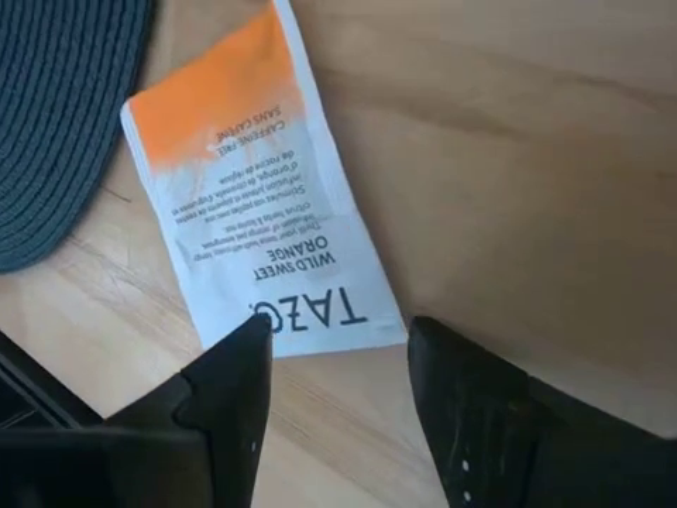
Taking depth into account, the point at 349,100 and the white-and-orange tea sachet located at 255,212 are 0.033 m apart.
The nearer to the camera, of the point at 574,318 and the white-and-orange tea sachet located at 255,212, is the point at 574,318.
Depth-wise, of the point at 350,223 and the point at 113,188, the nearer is the point at 350,223.
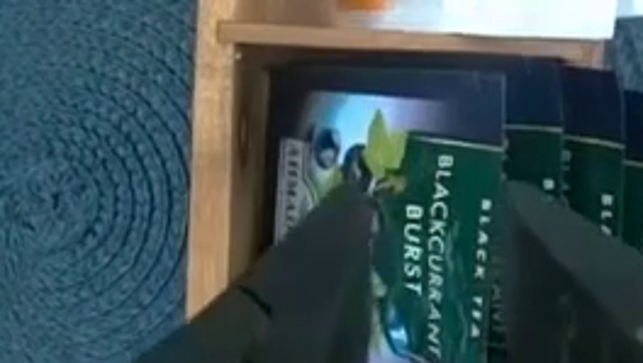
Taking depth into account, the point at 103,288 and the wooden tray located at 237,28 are 0.091 m apart.
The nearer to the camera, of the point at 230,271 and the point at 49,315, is the point at 230,271.
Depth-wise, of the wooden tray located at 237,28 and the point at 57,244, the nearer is the wooden tray located at 237,28.
